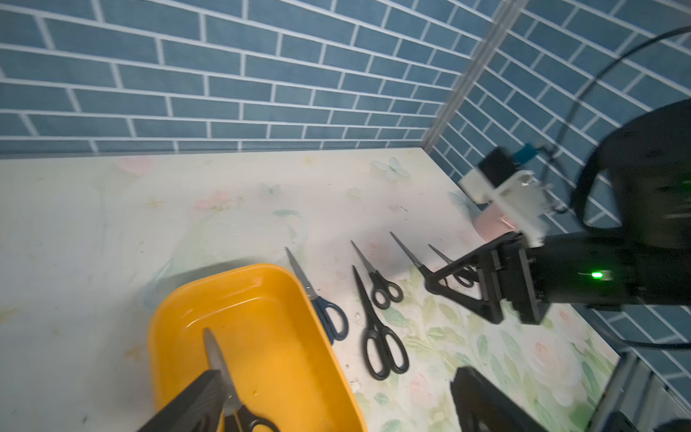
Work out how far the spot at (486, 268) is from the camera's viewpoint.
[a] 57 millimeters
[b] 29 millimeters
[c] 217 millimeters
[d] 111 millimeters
[c] 217 millimeters
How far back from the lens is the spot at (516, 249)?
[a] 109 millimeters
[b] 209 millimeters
[b] 209 millimeters
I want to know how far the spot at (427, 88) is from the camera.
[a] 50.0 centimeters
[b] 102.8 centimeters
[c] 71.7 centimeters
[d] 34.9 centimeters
[c] 71.7 centimeters
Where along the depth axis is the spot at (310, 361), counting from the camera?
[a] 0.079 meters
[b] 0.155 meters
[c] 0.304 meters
[c] 0.304 meters
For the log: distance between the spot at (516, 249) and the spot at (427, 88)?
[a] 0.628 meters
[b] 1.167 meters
[a] 0.628 meters
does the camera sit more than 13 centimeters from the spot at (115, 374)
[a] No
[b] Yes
[b] Yes
